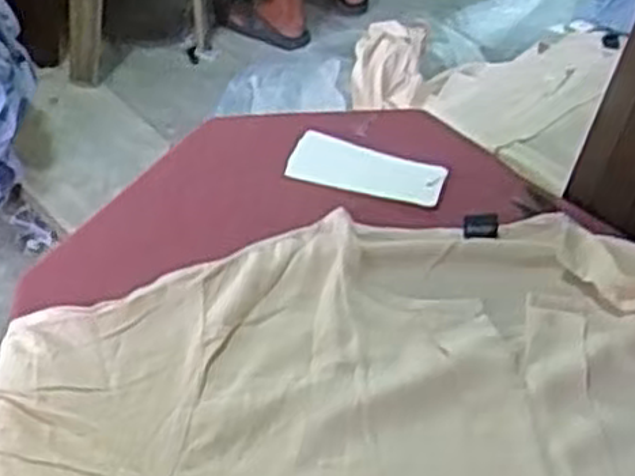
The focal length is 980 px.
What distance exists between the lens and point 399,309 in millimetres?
678

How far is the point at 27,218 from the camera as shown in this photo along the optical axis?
1.77 m

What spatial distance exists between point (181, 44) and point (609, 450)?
1.66 metres

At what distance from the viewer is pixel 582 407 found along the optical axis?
24.75 inches

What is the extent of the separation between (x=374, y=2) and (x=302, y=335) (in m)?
1.99

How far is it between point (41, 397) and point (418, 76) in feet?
3.45

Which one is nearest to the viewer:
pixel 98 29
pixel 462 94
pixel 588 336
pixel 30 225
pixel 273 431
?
pixel 273 431

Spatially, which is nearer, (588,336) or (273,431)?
(273,431)

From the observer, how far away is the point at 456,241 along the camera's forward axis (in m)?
0.71

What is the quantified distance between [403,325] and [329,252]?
7.8 centimetres

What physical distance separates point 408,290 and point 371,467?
0.14m

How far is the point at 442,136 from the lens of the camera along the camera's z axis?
32.01 inches

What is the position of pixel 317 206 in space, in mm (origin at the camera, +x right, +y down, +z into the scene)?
(0, -24, 758)

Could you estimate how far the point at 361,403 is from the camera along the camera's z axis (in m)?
0.62

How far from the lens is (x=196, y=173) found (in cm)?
77.2

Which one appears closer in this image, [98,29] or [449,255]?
[449,255]

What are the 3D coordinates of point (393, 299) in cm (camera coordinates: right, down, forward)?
(5.3, 4.3, 68.3)

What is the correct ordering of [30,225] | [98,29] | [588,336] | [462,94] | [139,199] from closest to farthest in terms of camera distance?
[588,336], [139,199], [462,94], [30,225], [98,29]

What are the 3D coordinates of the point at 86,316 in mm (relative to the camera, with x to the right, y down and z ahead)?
(-155, 52, 654)

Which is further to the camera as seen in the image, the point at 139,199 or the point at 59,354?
the point at 139,199

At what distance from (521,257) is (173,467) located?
0.29 m

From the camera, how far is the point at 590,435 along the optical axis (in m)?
0.61

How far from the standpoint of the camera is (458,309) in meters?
0.68
